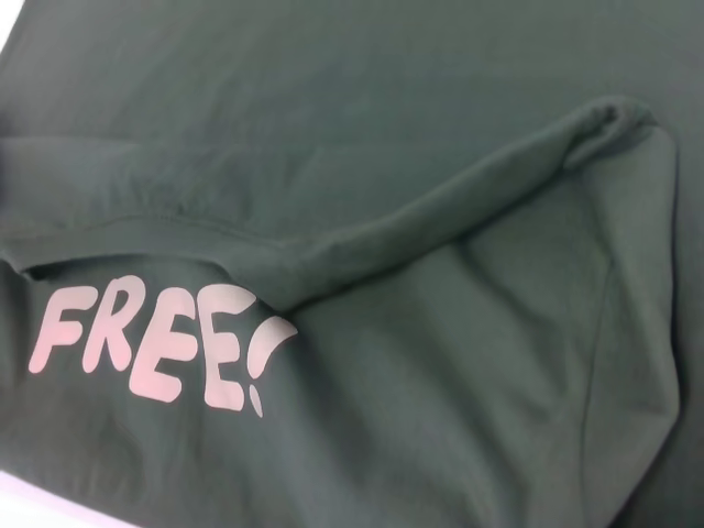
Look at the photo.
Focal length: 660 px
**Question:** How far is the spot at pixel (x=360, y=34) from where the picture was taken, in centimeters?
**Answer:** Around 34.6 centimeters

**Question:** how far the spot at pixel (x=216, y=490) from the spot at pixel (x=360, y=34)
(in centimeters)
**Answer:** Around 23.1 centimeters

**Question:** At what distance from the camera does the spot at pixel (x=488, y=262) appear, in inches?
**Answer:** Around 10.2 inches

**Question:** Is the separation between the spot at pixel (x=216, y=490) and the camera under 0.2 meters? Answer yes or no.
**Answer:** No

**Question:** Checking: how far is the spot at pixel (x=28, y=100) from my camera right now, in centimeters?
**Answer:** Around 46.1 centimeters

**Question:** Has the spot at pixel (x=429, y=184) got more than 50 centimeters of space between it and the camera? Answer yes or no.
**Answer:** No

